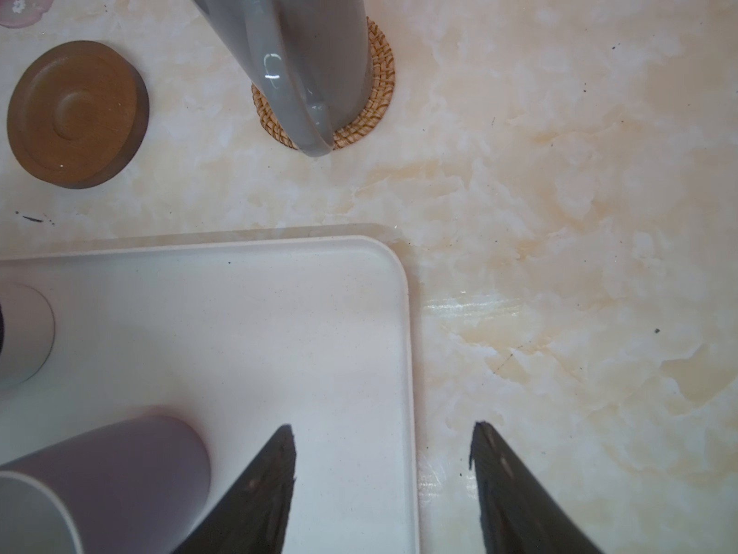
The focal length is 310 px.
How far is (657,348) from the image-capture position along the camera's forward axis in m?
0.185

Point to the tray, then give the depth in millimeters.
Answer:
(271, 312), 219 millimeters

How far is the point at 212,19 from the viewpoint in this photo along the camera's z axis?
13.3cm

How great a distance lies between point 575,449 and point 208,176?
303 mm

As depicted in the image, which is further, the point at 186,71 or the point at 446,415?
the point at 186,71

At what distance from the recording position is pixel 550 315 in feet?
0.641

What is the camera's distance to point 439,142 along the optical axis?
21.4 cm

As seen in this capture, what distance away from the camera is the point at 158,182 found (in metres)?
0.242

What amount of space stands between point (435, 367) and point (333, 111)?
0.548 ft

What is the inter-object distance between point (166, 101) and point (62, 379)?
0.682 feet

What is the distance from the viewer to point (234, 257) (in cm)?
22.6

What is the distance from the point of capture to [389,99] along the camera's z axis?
21.6 cm

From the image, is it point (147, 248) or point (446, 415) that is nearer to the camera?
point (446, 415)

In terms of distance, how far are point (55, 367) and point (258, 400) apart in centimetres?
15.6

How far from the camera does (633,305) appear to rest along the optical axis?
18.9cm

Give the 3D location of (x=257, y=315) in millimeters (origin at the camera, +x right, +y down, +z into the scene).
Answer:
(-77, 24, 220)

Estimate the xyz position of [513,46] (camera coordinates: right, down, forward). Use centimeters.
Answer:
(10.3, -15.3, 21.1)

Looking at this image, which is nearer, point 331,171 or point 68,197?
point 331,171
